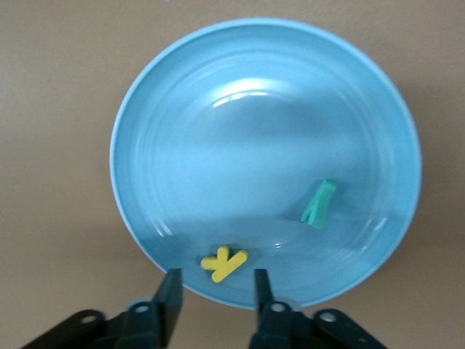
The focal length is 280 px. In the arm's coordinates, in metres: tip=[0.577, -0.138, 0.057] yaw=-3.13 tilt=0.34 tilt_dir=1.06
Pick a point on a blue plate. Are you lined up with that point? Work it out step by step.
Blue plate: at (218, 109)
Spot straight below the gripper: (233, 232)
Gap right in the picture ≈ -0.008 m
Gap up in the picture ≈ 0.092 m
Picture right, in the arm's axes = (cos(yaw), sin(yaw)) = (cos(-3.13), sin(-3.13)) = (-1.000, -0.012)
Picture up, in the arm's axes = (-sin(yaw), cos(yaw)) = (0.012, -1.000)
Move = gap right × picture right + gap up × picture up = -0.008 × (-1.000, -0.012) + 0.092 × (0.012, -1.000) = (0.009, -0.092) m
Goal = tip + move = (0.577, -0.138) + (0.009, -0.092) = (0.586, -0.230) m
Distance to move = √(0.009² + (-0.092)²) = 0.092 m
Lined up (within 0.02 m)? 0.092 ≥ 0.02, so no
